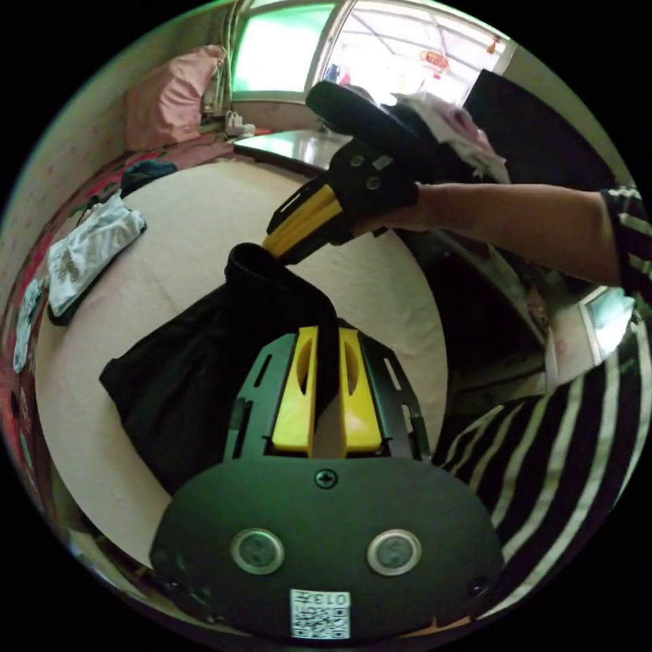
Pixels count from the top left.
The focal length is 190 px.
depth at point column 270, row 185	0.503 metres
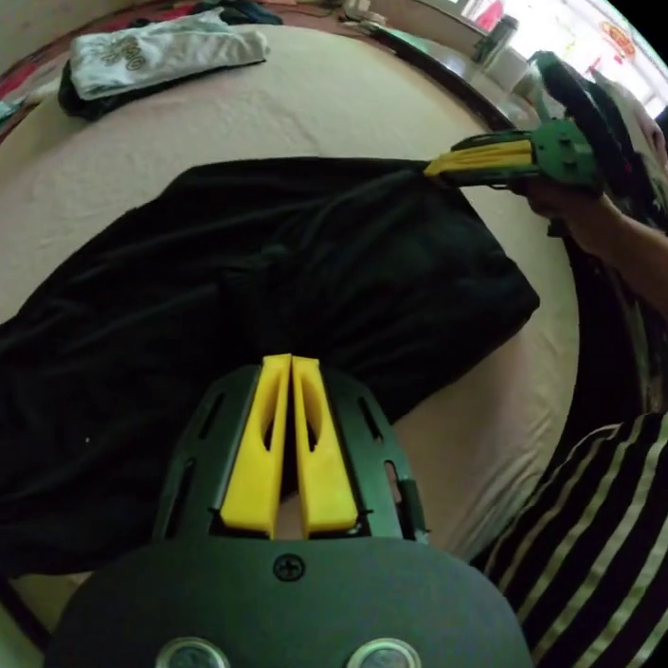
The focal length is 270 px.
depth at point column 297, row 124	0.328 metres
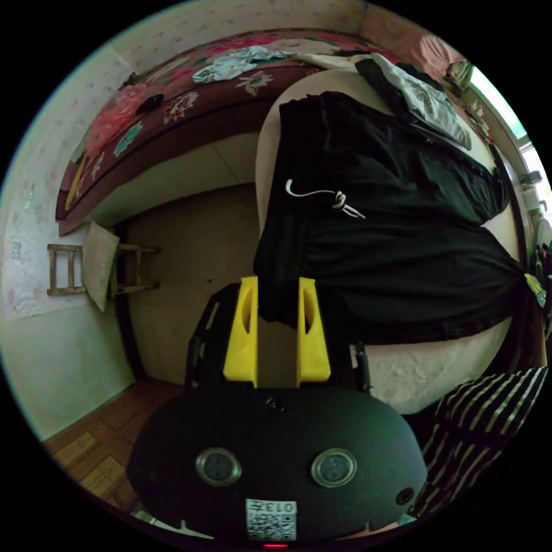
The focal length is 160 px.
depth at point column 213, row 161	0.654 metres
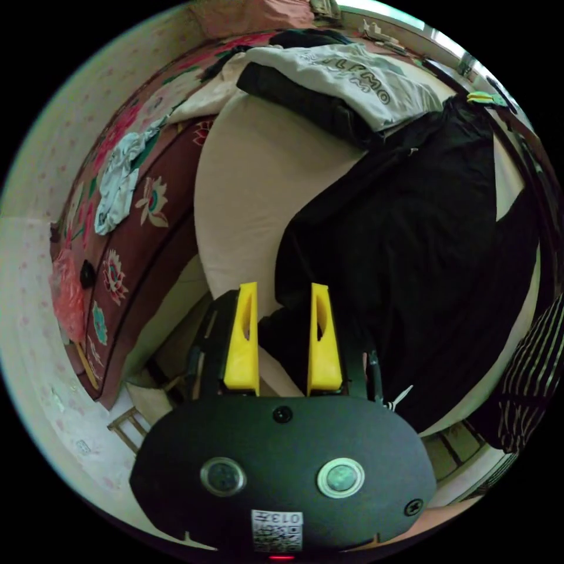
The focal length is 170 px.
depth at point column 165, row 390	0.836 metres
